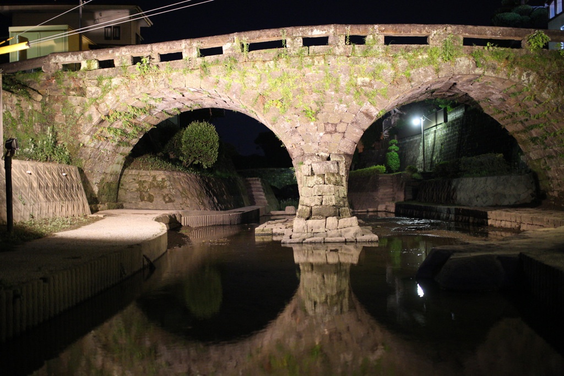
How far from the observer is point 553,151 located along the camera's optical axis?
1010 cm

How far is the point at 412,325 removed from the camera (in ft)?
12.2

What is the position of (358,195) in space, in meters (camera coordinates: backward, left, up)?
(-23.69, -4.89, -0.49)

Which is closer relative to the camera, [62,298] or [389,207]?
[62,298]

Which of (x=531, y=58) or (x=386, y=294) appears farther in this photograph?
(x=531, y=58)

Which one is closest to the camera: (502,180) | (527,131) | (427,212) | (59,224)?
(59,224)

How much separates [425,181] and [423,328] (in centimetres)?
1622

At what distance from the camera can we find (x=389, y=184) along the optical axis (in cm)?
2219

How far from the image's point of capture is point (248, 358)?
10.2ft

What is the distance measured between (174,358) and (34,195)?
7.06 meters

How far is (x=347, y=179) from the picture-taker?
9367 mm

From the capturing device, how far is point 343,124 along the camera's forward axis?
9.22 metres

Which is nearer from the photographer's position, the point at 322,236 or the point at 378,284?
the point at 378,284

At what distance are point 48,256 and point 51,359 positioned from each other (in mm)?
2088

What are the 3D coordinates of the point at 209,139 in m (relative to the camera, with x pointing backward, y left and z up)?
(-16.70, 3.27, 2.19)

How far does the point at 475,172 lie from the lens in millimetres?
15703

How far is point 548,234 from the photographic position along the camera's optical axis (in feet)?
20.2

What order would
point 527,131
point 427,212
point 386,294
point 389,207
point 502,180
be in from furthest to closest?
point 389,207 > point 427,212 > point 502,180 > point 527,131 > point 386,294

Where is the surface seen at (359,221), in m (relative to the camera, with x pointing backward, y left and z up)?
(-12.66, -2.67, -1.13)

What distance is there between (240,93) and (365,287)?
6.35 m

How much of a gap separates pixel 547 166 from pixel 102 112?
1292 cm

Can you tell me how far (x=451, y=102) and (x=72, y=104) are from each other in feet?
77.4

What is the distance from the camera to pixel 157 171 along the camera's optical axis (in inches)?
552
